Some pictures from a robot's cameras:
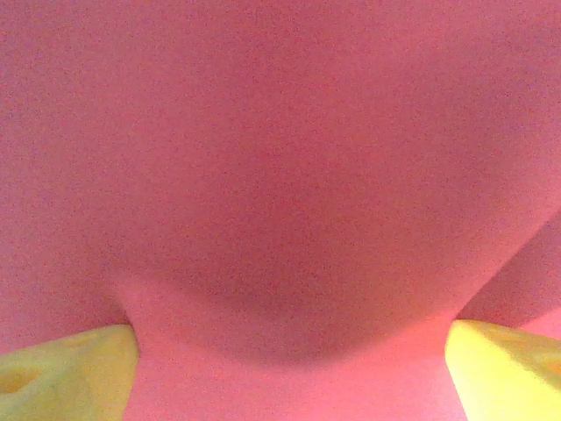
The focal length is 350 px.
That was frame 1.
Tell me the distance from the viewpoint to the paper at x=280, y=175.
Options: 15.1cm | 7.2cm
7.2cm
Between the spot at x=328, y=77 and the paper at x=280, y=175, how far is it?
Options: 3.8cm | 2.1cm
2.1cm
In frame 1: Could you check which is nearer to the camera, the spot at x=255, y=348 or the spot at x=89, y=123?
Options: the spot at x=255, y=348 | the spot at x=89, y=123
the spot at x=89, y=123
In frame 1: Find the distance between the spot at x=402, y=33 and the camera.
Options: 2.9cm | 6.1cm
6.1cm
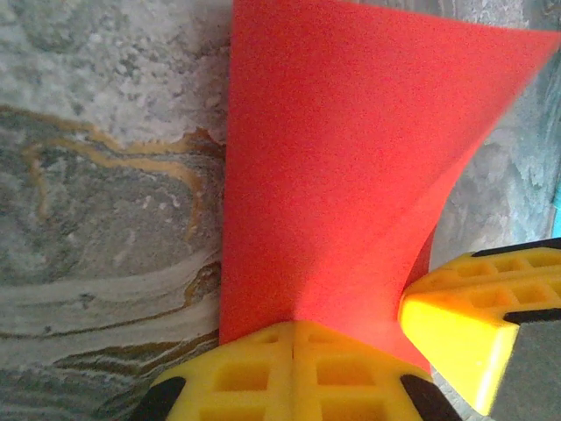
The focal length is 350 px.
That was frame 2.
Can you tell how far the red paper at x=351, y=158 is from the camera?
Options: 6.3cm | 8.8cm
8.8cm
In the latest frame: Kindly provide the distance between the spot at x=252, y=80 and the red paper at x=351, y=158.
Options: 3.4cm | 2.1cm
3.4cm
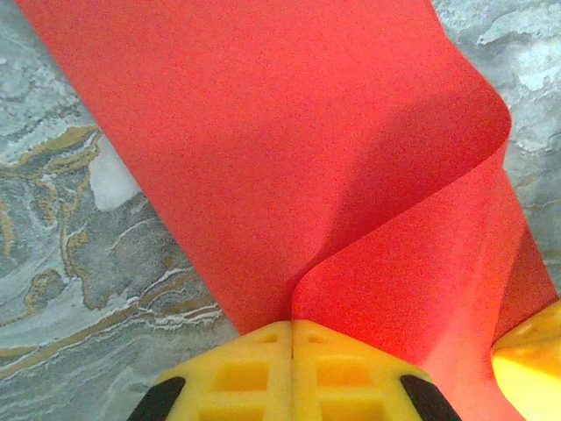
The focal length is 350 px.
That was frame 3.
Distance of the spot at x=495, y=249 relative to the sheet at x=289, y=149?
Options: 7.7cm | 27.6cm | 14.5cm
7.7cm
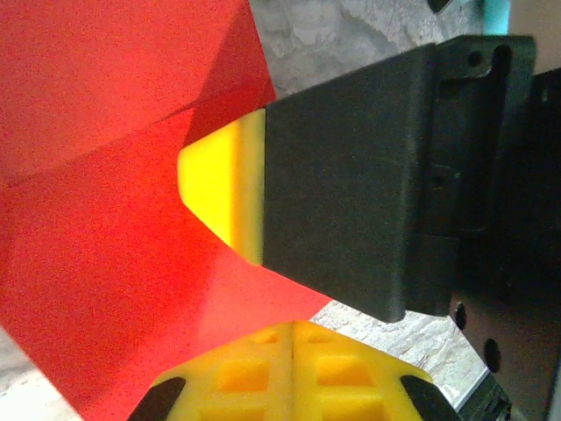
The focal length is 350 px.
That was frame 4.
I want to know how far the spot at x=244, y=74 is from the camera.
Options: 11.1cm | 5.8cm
11.1cm
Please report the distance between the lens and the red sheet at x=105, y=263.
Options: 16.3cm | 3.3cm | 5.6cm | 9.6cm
9.6cm
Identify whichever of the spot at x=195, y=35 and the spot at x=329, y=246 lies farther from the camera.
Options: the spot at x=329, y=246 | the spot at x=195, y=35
the spot at x=195, y=35
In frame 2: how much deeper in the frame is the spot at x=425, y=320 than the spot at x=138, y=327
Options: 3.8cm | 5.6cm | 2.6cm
5.6cm
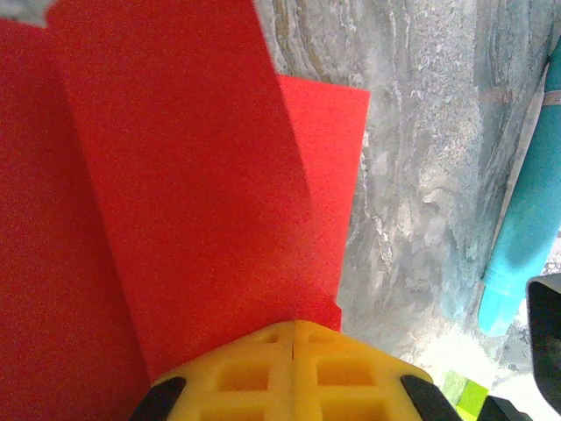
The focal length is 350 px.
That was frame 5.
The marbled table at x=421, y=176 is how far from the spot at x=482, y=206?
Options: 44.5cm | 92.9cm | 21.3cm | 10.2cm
10.2cm
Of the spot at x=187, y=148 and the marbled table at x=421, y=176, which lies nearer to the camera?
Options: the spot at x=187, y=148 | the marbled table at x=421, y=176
the spot at x=187, y=148
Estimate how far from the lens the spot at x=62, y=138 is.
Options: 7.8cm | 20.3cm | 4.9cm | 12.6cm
4.9cm
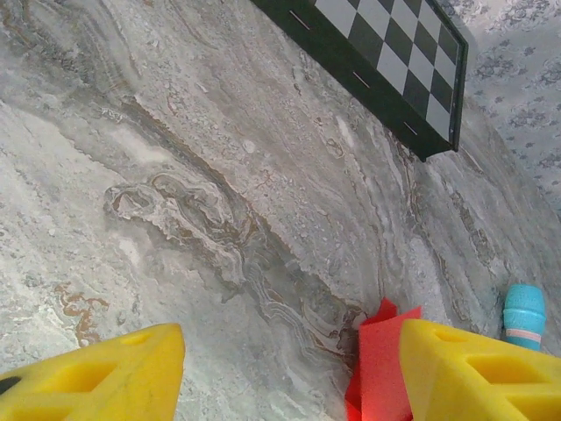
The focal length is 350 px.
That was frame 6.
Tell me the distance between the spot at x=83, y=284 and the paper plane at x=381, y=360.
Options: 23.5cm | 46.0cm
23.5cm
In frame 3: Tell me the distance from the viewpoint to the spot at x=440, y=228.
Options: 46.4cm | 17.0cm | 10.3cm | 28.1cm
10.3cm
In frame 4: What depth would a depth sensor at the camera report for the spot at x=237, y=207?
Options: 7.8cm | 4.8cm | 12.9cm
7.8cm
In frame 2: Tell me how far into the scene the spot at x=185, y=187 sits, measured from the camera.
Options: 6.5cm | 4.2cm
6.5cm
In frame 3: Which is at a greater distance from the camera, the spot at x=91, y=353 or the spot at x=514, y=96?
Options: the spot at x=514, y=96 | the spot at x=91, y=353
the spot at x=514, y=96
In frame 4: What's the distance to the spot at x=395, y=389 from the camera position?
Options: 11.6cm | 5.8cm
5.8cm
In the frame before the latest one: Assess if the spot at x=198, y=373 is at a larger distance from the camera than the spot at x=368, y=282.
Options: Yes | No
No
